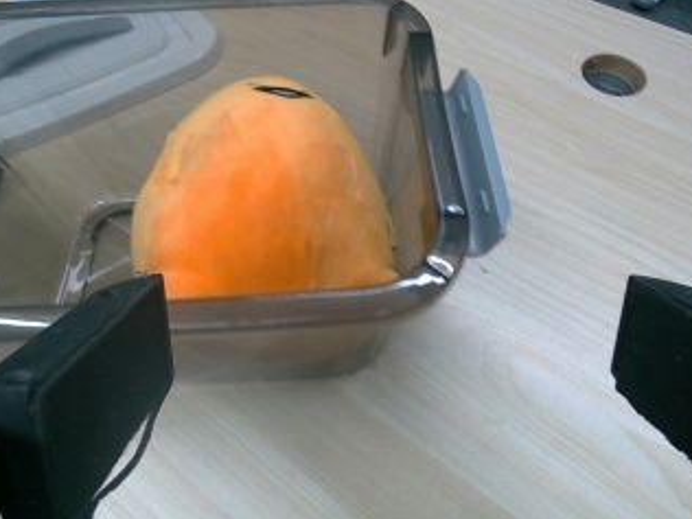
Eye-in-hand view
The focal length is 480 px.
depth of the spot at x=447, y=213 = 15.7 cm
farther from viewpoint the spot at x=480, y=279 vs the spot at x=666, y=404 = the spot at x=480, y=279
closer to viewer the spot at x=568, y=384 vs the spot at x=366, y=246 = the spot at x=366, y=246
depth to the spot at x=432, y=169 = 16.7 cm
